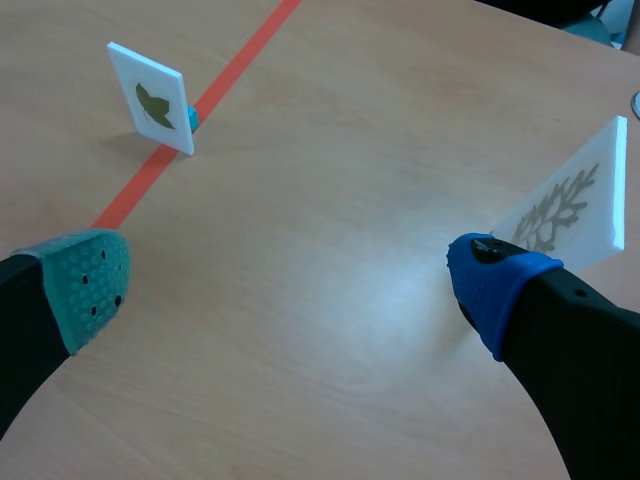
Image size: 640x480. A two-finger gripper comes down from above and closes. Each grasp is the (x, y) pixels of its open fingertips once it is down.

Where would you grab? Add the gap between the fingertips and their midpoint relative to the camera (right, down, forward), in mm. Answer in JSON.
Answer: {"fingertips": [[109, 71], [205, 101]], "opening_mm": 89, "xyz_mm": [-142, -127, 325]}

